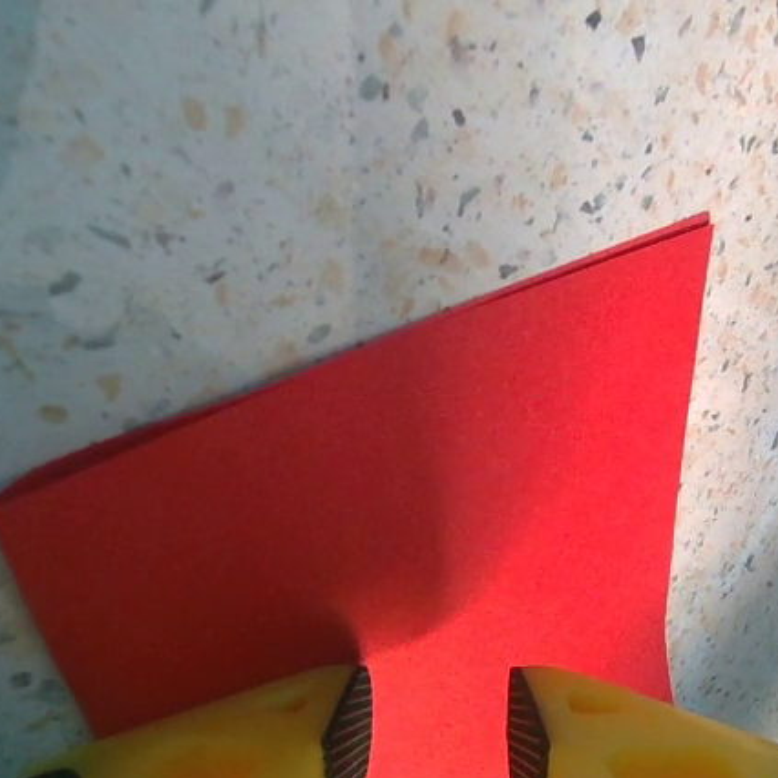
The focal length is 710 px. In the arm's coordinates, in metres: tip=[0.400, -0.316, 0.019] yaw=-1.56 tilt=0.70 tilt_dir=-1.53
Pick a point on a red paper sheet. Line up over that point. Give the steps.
Red paper sheet: at (439, 506)
Spot straight below the gripper: (399, 665)
Error right in the image ≈ 0.006 m
Error up in the image ≈ 0.024 m
Image right, in the arm's axes = (cos(yaw), sin(yaw)) = (cos(-1.56), sin(-1.56)) = (0.011, -1.000)
Image up, in the arm's axes = (-sin(yaw), cos(yaw)) = (1.000, 0.011)
Move = error right × image right + error up × image up = 0.006 × (0.011, -1.000) + 0.024 × (1.000, 0.011) = (0.024, -0.006) m
New position = tip + move = (0.400, -0.316) + (0.024, -0.006) = (0.424, -0.322) m
Distance to move = √(0.024² + (-0.006)²) = 0.025 m
Lined up already (within 0.02 m)? 0.025 ≥ 0.02, so no
